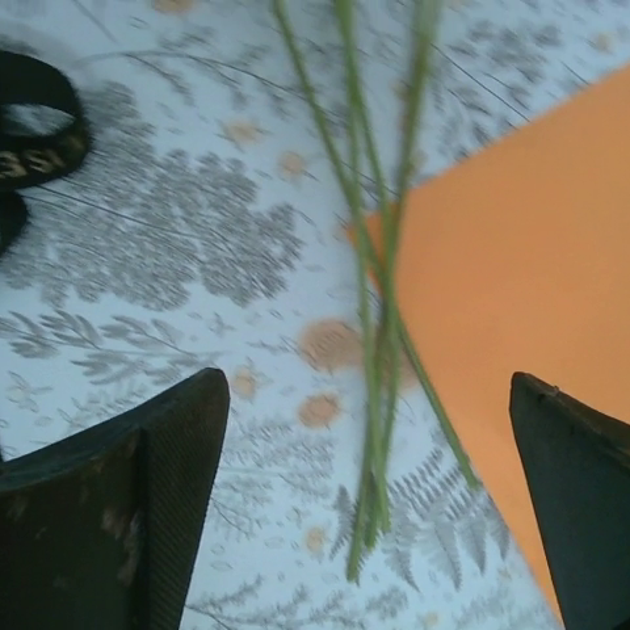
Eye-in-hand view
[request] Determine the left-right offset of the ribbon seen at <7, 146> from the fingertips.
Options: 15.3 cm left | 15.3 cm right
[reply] 15.3 cm left
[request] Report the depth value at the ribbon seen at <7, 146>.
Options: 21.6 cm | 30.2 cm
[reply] 21.6 cm
